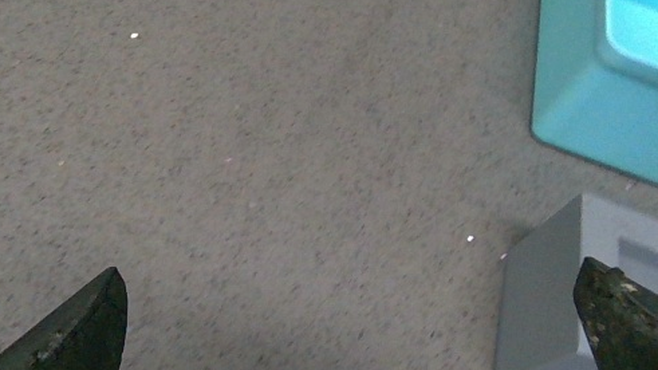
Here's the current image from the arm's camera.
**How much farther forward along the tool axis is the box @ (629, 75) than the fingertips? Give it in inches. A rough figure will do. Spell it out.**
nine inches

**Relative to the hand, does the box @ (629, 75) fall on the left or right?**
right

